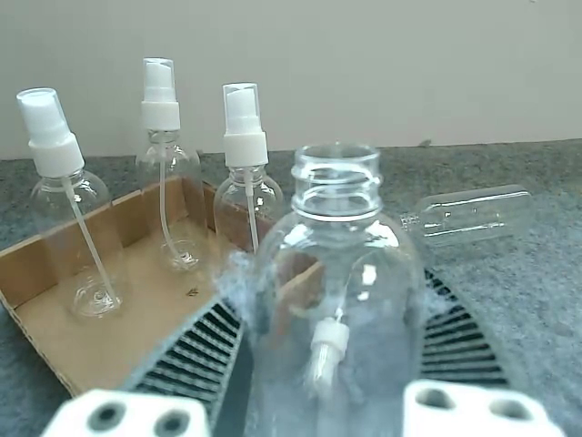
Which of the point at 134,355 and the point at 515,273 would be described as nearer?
the point at 134,355

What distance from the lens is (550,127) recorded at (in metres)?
0.49

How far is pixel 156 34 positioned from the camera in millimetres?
385

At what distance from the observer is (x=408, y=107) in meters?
0.46

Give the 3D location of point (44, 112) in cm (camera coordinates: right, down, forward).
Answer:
(-12.3, -5.2, 20.4)

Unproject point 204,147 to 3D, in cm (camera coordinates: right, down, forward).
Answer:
(-9.6, -7.5, 45.2)

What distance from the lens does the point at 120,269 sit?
0.28 m

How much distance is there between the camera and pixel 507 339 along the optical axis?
25.9 centimetres

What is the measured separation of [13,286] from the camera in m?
0.27

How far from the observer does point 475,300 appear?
11.27 inches

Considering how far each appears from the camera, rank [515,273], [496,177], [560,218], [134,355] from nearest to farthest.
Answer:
[134,355] < [515,273] < [560,218] < [496,177]

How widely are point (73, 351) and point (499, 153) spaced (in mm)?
476

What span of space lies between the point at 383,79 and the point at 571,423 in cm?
34.1

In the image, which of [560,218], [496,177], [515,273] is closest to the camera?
[515,273]

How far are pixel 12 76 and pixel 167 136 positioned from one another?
245 mm

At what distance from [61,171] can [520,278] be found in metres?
0.31

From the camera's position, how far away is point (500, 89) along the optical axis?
0.46m

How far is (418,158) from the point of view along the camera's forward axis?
0.48m

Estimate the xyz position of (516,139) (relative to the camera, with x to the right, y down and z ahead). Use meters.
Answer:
(0.271, -0.092, 0.497)

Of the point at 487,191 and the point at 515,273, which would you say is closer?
the point at 515,273

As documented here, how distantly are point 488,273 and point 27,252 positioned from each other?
32.6 cm

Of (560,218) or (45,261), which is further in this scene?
(560,218)

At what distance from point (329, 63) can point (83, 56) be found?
9.34 inches
